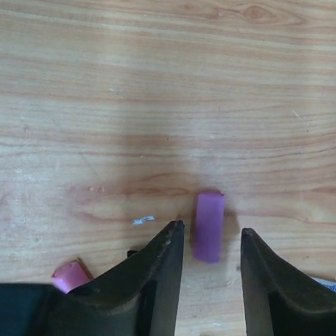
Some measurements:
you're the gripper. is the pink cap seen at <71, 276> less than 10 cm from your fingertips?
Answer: yes
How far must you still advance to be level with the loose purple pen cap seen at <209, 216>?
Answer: Roughly 0.6 cm.
